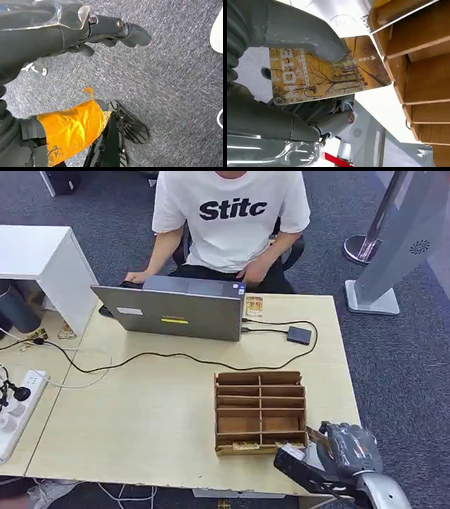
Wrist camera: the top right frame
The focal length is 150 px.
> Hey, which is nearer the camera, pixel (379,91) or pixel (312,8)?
Pixel (312,8).
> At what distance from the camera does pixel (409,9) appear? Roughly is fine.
~10cm.
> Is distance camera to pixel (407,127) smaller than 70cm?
Yes.
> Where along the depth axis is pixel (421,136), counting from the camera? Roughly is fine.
~16cm.
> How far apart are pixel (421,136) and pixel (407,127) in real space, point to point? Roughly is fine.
~31cm.
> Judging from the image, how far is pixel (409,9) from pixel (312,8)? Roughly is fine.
~11cm.
